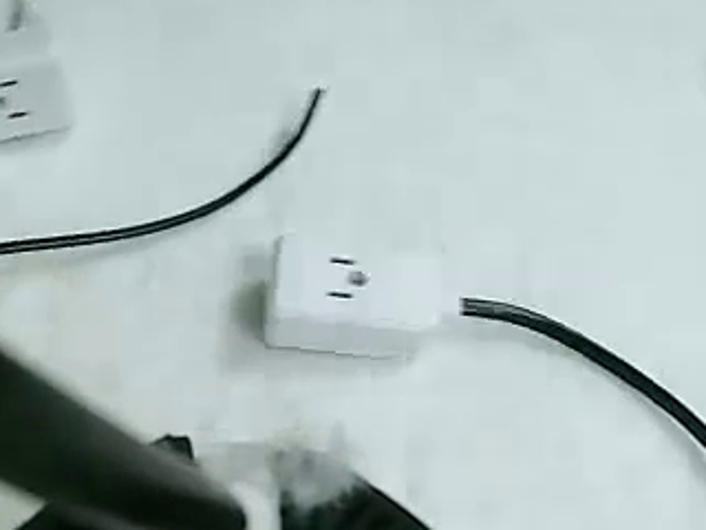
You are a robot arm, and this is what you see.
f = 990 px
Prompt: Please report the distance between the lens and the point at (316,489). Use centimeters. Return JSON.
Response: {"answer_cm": 12.0}

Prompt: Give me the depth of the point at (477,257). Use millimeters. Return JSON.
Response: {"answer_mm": 321}

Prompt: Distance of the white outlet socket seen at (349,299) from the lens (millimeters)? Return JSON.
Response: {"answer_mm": 283}

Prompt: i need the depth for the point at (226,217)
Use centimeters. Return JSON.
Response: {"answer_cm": 32.1}

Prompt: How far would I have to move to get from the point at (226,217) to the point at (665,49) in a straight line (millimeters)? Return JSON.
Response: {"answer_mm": 183}

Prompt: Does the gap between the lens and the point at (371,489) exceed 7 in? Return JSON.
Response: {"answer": false}

